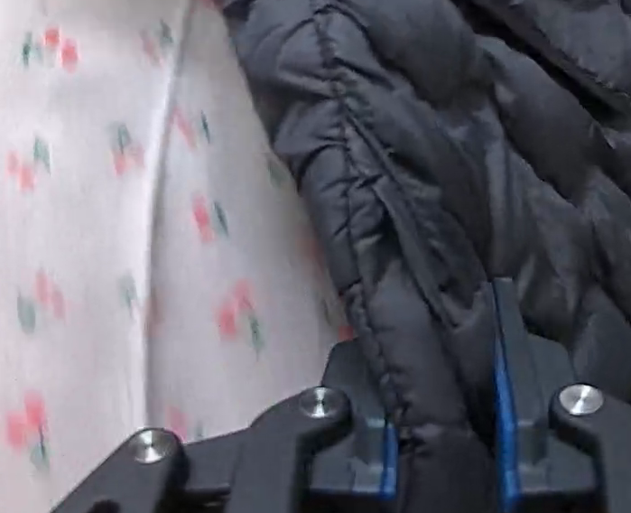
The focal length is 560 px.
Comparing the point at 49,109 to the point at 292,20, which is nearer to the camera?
the point at 292,20

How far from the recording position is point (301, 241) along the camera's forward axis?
0.21 m

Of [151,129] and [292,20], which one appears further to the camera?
[151,129]

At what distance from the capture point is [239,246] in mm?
197

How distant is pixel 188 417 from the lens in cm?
18.0

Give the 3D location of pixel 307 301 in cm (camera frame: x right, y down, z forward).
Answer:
(-0.3, 1.6, 20.4)

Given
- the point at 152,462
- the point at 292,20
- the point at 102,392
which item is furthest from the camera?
the point at 102,392

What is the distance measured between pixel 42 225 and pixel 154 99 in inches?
2.37

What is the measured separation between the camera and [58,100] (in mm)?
174

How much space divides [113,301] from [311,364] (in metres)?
0.07

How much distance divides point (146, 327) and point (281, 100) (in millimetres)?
98

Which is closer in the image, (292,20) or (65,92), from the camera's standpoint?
(292,20)

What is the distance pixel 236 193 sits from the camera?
0.650 feet

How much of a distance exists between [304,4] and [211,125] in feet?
0.28

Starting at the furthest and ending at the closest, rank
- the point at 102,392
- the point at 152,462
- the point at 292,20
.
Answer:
the point at 102,392 → the point at 292,20 → the point at 152,462

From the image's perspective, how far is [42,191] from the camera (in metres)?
0.17

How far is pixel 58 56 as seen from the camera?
0.573ft

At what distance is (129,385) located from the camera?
173 millimetres

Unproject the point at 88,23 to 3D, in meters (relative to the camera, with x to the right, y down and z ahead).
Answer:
(-0.088, -0.079, 0.180)

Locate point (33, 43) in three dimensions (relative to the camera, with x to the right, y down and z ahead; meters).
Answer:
(-0.105, -0.069, 0.170)

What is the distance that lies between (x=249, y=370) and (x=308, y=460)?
0.12 m

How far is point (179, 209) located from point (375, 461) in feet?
0.45

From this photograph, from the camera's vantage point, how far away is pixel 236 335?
192 mm
